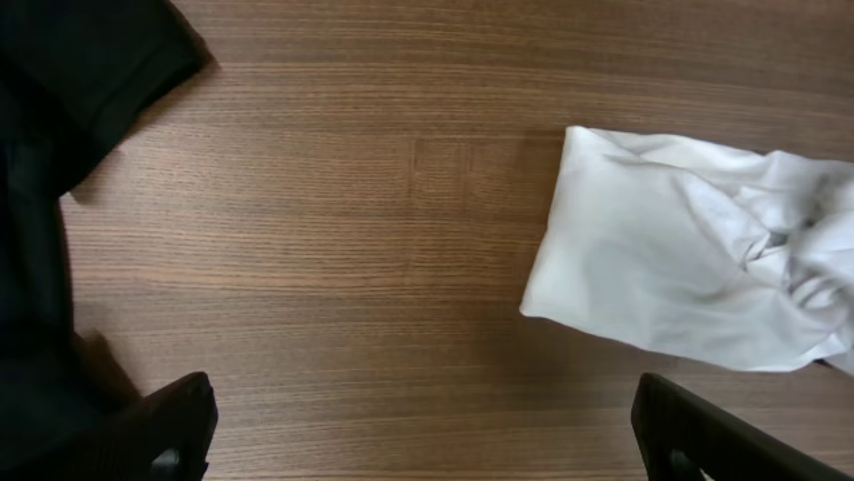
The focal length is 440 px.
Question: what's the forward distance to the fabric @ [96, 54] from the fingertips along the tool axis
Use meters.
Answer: Approximately 0.188 meters.

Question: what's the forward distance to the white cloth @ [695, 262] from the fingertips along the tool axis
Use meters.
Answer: Approximately 0.183 meters.

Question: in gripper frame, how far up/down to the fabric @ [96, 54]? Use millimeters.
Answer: Up by 61 millimeters.

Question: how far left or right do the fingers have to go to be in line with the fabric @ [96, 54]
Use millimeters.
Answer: Left by 183 millimeters.

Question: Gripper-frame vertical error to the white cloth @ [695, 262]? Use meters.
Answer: Down by 0.068 meters.

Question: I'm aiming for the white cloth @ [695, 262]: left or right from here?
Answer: Right.

